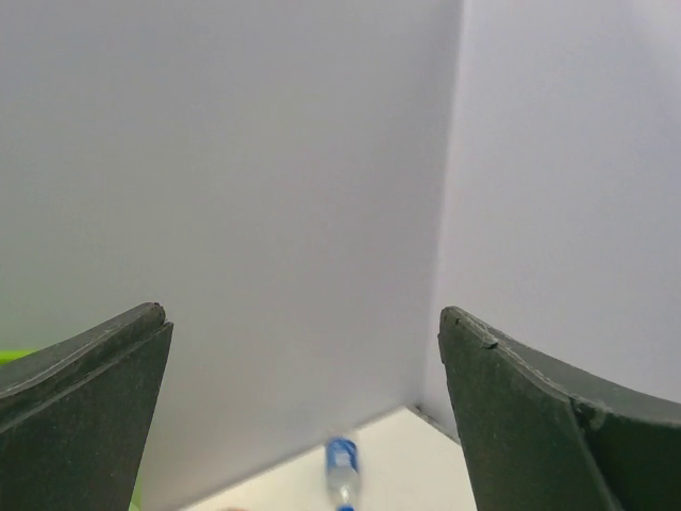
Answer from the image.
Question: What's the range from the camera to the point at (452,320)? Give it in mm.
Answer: It's about 137 millimetres away.

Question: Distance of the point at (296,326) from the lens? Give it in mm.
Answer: It's roughly 819 millimetres from the lens.

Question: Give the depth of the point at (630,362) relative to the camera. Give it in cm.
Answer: It's 73.4 centimetres away.

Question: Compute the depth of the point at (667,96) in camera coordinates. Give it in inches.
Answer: Depth: 25.2 inches.

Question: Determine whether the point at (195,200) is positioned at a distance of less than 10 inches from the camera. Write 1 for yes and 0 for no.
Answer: 0

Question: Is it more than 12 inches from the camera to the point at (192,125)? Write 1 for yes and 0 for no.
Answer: 1

